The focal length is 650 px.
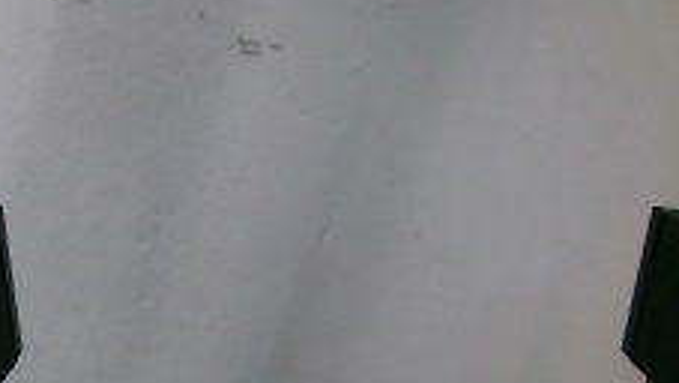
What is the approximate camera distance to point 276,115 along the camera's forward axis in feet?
0.77

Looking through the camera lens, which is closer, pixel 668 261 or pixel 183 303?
pixel 668 261

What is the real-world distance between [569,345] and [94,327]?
16.9cm

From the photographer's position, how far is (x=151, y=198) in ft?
0.75

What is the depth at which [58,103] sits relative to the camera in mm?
229

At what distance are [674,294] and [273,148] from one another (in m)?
0.16

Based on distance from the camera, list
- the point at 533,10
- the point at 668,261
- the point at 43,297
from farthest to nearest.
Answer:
the point at 533,10, the point at 43,297, the point at 668,261

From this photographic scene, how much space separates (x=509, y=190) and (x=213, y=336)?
118mm

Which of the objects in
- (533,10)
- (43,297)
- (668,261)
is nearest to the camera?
(668,261)

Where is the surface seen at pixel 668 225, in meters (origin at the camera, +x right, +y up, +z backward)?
(0.045, -0.005, -0.096)

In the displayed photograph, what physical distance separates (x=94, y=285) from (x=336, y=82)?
0.11 metres

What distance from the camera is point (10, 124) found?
22.7cm

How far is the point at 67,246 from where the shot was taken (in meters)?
0.23

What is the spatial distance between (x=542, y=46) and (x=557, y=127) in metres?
0.03

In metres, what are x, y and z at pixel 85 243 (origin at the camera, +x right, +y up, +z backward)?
(-0.092, -0.019, -0.226)

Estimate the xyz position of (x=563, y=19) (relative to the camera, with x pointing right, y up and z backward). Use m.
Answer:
(0.079, 0.061, -0.245)

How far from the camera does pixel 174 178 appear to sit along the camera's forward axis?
230 mm

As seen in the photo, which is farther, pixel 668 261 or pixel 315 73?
pixel 315 73

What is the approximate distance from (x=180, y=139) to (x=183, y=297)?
57 mm

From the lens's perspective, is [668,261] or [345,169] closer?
[668,261]

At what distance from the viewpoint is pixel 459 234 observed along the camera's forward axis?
0.24 m

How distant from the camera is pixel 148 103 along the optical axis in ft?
0.76

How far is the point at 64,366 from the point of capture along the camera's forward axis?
0.731ft
